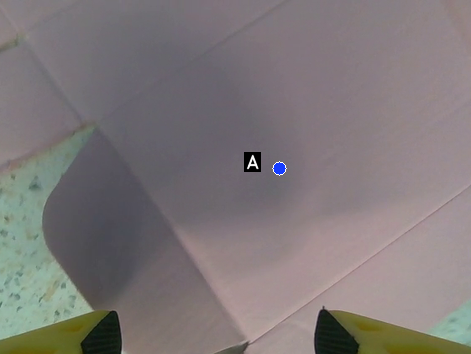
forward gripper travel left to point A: 5.2 centimetres.
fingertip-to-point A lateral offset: Right 2.4 centimetres.
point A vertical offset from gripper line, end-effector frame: Up 2.9 centimetres.
